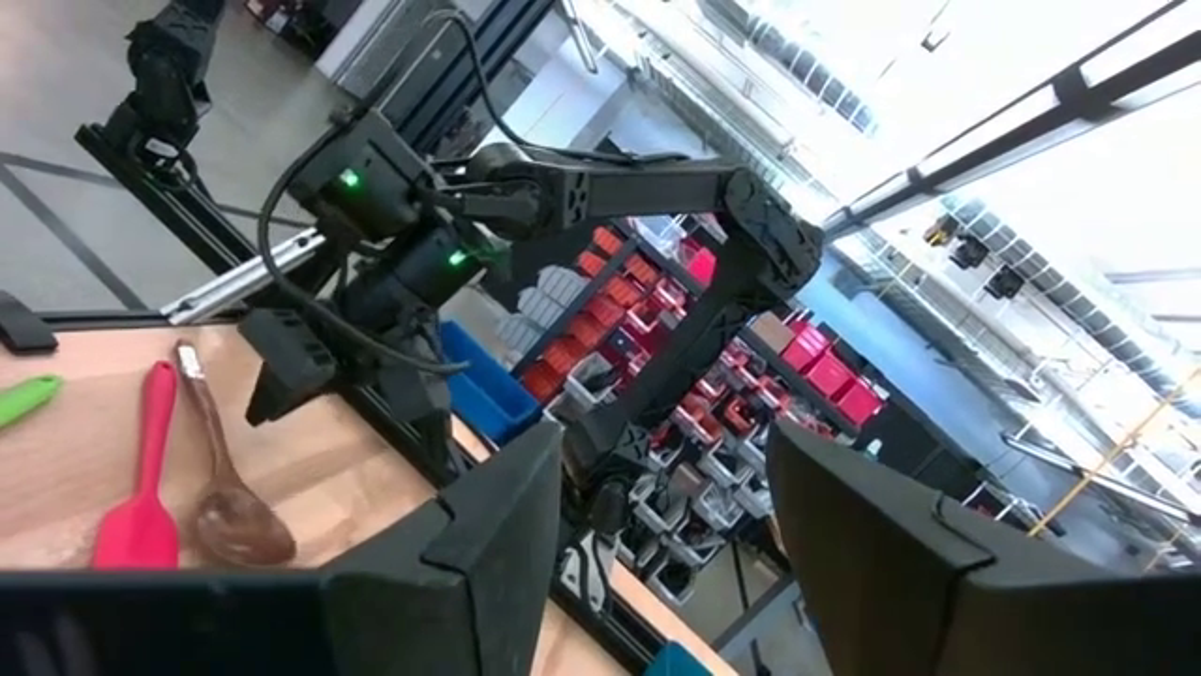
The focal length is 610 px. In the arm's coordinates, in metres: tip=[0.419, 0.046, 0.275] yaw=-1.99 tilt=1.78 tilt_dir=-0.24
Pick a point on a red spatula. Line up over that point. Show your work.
Red spatula: at (139, 536)
Where the gripper would land: below the image
Offset right in the image ≈ -0.127 m
Offset up in the image ≈ 0.211 m
Image right, in the arm's axes = (cos(yaw), sin(yaw)) = (cos(-1.99), sin(-1.99)) = (-0.407, -0.913)
Image up, in the arm's axes = (-sin(yaw), cos(yaw)) = (0.913, -0.407)
Move = offset right * image right + offset up * image up = -0.127 * (-0.407, -0.913) + 0.211 * (0.913, -0.407) = (0.244, 0.030) m
Target = tip + move = (0.419, 0.046) + (0.244, 0.030) = (0.663, 0.076) m
Distance to move = sqrt(0.244^2 + 0.030^2) = 0.246 m
Lined up already (within 0.02 m)? 0.246 >= 0.02, so no
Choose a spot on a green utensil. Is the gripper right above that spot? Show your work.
Green utensil: at (27, 395)
Where the gripper would land: below the image
Offset right in the image ≈ -0.232 m
Offset up in the image ≈ 0.231 m
Image right, in the arm's axes = (cos(yaw), sin(yaw)) = (cos(-1.99), sin(-1.99)) = (-0.407, -0.913)
Image up, in the arm's axes = (-sin(yaw), cos(yaw)) = (0.913, -0.407)
Move = offset right * image right + offset up * image up = -0.232 * (-0.407, -0.913) + 0.231 * (0.913, -0.407) = (0.305, 0.118) m
Target = tip + move = (0.419, 0.046) + (0.305, 0.118) = (0.724, 0.164) m
Distance to move = sqrt(0.305^2 + 0.118^2) = 0.327 m
Lined up (within 0.02 m)? 0.327 >= 0.02, so no
